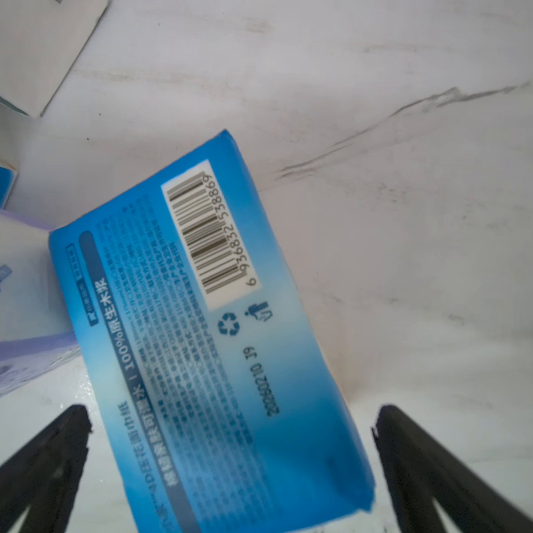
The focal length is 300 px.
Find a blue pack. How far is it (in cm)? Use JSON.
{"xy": [233, 435], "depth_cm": 9.9}
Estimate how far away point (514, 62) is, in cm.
14.2
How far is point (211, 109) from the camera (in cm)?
17.5
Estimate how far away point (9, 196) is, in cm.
21.1
